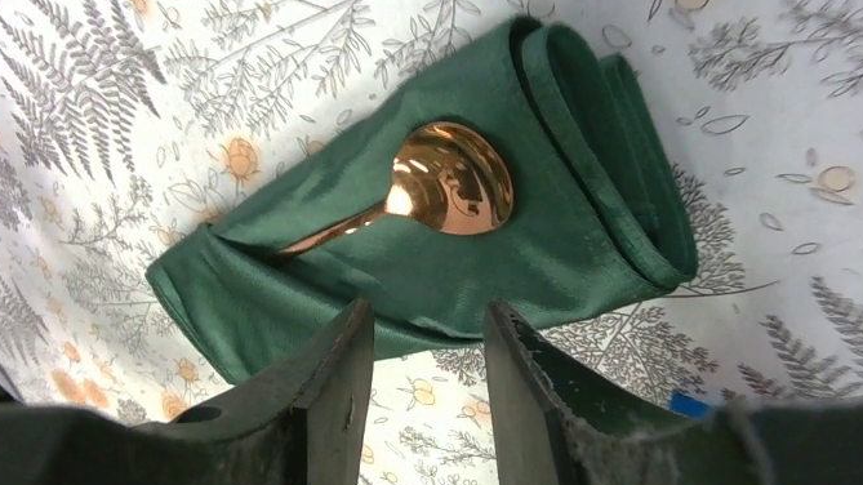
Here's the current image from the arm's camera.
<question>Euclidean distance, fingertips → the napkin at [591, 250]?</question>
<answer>About 0.053 m straight-line.</answer>
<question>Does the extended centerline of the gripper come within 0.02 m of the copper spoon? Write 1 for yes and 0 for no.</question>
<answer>1</answer>
